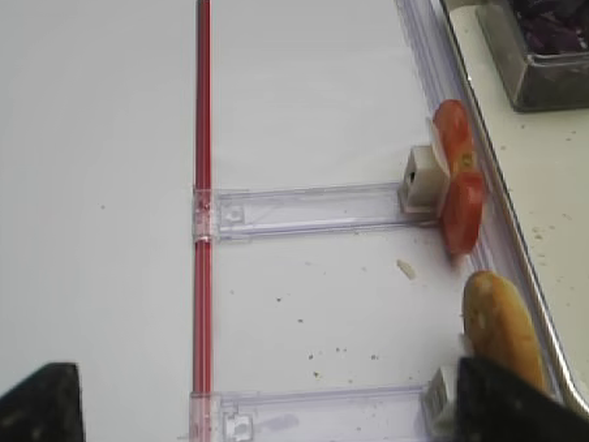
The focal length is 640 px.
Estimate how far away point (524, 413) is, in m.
0.092
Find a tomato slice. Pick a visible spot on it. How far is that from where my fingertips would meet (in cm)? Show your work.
Where the fingertips would meet: at (270, 404), depth: about 12.1 cm
Tomato slice: at (461, 215), depth: about 34.7 cm
Forward = object depth - fingertip depth = 34.7 - 12.1 = 22.6 cm
Right of the fingertips: about 10.6 cm
Down from the fingertips: about -5.0 cm
Straight-line distance = sqrt(forward^2 + right^2 + down^2) = sqrt(22.6^2 + 10.6^2 + (-5.0)^2) = 25.5 cm
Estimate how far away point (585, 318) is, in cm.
35.6
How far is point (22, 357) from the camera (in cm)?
36.0
